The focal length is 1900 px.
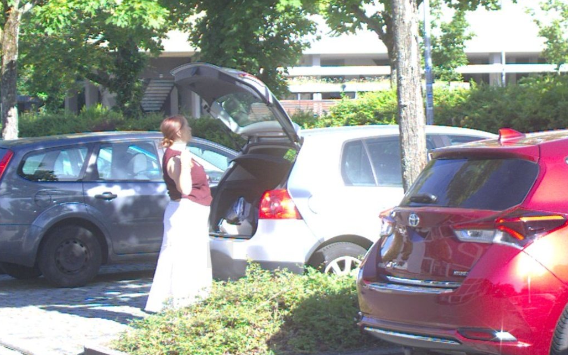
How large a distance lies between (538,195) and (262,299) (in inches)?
115

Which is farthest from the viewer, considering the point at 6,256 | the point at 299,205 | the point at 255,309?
the point at 6,256

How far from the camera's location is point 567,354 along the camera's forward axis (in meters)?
9.71

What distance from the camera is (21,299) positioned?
18.3 metres

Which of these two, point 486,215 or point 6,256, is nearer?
point 486,215

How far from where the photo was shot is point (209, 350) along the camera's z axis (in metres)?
12.2

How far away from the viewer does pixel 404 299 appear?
1043 cm

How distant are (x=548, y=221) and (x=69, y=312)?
7820mm

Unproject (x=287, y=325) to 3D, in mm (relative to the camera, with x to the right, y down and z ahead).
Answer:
(26, 958, 12373)

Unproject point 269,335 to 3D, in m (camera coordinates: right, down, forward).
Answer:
(-0.09, 1.01, 12.27)

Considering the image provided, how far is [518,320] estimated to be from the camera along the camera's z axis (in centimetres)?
964

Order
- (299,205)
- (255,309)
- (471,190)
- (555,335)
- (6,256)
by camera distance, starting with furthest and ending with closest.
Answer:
(6,256) > (299,205) > (255,309) > (471,190) > (555,335)

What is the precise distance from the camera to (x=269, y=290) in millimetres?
12576

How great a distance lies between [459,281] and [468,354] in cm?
39

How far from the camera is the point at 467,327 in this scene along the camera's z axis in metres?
9.89

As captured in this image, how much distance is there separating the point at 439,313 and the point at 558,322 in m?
0.66

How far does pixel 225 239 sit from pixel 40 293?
193 inches

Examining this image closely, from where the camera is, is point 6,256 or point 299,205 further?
point 6,256

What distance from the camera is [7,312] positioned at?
1709 centimetres

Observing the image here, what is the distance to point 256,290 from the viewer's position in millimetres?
12566

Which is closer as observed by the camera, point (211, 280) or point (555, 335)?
point (555, 335)

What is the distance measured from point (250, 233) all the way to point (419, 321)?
15.5 feet

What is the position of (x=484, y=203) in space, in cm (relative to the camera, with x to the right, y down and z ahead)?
(108, 14, 1025)
